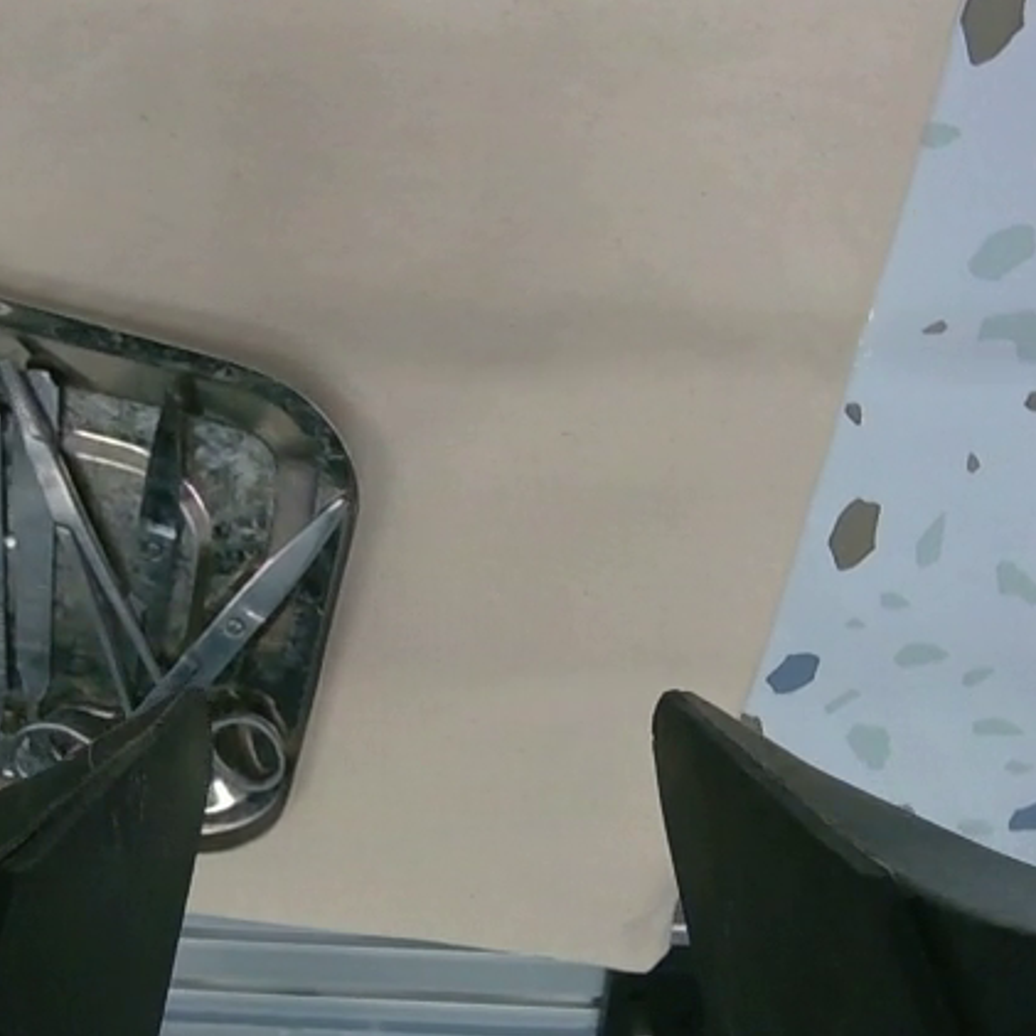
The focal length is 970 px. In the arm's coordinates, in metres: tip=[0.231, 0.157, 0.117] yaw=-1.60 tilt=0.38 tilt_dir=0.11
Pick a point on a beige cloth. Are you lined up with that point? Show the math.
Beige cloth: at (554, 237)
Where the gripper would land: (459, 466)
Error right in the image ≈ 0.020 m
Error up in the image ≈ 0.056 m
Image right, in the arm's axes = (cos(yaw), sin(yaw)) = (cos(-1.60), sin(-1.60)) = (-0.029, -1.000)
Image up, in the arm's axes = (-sin(yaw), cos(yaw)) = (1.000, -0.029)
Move = error right · image right + error up · image up = 0.020 · (-0.029, -1.000) + 0.056 · (1.000, -0.029) = (0.055, -0.022) m
New position = tip + move = (0.231, 0.157) + (0.055, -0.022) = (0.286, 0.135) m
Distance to move = √(0.055² + (-0.022)²) = 0.059 m
Lined up (within 0.02 m)? 0.059 ≥ 0.02, so no
